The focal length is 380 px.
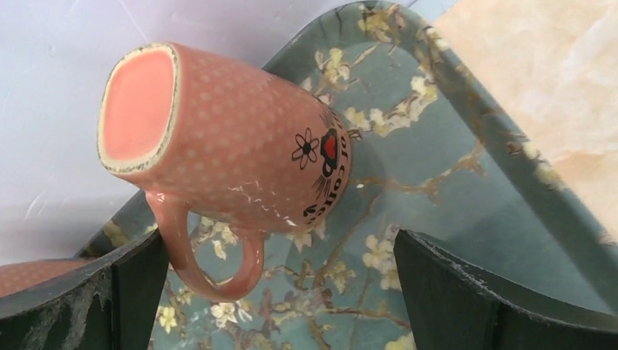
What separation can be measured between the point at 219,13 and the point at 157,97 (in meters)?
0.068

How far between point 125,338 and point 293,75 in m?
0.140

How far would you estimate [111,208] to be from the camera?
0.241m

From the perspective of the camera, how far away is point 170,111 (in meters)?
0.106

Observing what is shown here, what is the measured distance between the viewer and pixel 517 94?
14.6 centimetres

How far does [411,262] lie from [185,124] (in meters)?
0.088

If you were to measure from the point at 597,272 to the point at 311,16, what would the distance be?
0.150 meters

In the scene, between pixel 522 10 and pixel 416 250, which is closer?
pixel 416 250

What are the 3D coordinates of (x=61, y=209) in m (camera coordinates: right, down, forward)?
(-0.152, 0.021, 0.222)

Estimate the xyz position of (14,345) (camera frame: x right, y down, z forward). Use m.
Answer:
(-0.051, 0.029, 0.061)

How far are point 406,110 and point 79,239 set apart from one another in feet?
0.765

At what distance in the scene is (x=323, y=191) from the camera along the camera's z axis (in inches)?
5.93

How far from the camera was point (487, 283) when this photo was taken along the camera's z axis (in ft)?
0.306

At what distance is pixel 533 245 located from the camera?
13.1cm

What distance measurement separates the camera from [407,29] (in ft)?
0.519

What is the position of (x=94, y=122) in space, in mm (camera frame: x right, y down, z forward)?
(-105, -26, 180)

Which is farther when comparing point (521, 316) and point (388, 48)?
point (388, 48)

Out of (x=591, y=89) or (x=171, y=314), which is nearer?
(x=591, y=89)

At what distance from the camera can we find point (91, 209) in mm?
234

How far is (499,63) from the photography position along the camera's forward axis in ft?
0.497

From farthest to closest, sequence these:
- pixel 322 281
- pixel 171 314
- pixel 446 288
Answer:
pixel 171 314 → pixel 322 281 → pixel 446 288

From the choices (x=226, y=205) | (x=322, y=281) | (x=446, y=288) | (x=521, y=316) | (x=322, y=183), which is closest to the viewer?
(x=521, y=316)

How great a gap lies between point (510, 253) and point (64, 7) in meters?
0.181
